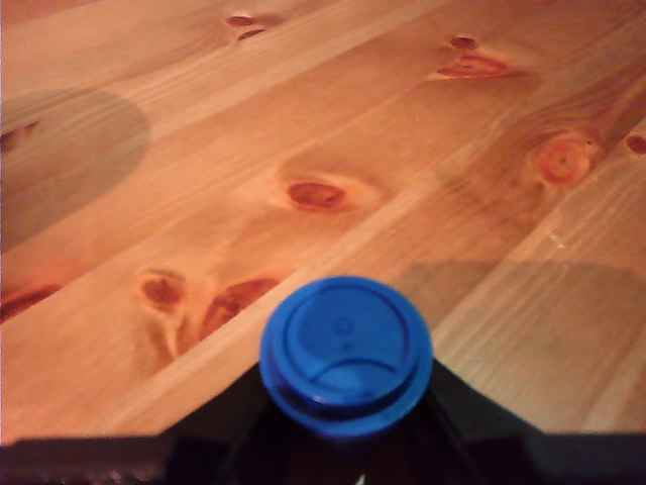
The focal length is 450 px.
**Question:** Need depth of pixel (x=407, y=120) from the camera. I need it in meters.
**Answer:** 0.213

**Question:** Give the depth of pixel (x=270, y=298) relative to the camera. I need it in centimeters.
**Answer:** 14.8

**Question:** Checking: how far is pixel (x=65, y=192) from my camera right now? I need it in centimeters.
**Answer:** 17.5

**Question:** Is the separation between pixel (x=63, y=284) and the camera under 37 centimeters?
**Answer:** Yes.

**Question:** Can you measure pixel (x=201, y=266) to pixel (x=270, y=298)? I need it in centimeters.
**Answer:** 2.7

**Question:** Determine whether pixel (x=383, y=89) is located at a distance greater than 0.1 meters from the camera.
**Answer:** Yes.

